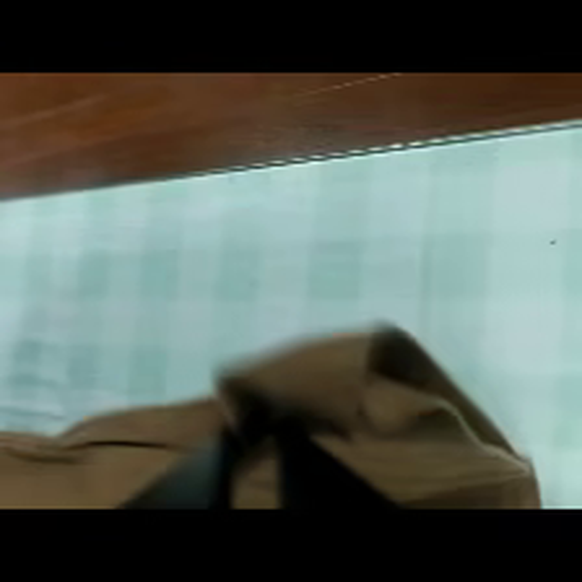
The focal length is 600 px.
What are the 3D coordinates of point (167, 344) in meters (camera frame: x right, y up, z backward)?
(-0.066, -0.016, -0.459)

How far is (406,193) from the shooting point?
0.368 metres

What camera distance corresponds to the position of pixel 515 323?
1.080 feet

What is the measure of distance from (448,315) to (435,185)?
0.079 meters

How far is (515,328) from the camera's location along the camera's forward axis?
1.079ft

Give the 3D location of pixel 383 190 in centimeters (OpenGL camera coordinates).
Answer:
(8.2, 8.4, -37.6)

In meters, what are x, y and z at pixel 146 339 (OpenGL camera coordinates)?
(-0.084, -0.012, -0.471)

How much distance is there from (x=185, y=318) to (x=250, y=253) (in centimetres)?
7.2

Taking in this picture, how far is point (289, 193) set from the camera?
41.3cm

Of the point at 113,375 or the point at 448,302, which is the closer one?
the point at 448,302

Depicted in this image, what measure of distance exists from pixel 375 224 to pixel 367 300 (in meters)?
0.048

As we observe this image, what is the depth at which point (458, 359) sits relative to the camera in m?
0.343

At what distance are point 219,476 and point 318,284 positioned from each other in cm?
25.9

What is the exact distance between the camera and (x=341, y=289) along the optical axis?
386 mm

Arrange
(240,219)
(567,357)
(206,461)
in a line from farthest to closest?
(240,219) → (567,357) → (206,461)

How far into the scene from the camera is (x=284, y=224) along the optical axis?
1.355 ft

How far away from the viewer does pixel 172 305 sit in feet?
1.507

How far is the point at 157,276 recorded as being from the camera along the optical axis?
1.541ft

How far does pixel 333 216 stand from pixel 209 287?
0.354 feet

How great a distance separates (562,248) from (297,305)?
0.528 ft

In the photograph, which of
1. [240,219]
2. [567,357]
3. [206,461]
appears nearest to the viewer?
[206,461]

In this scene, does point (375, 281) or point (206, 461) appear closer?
point (206, 461)
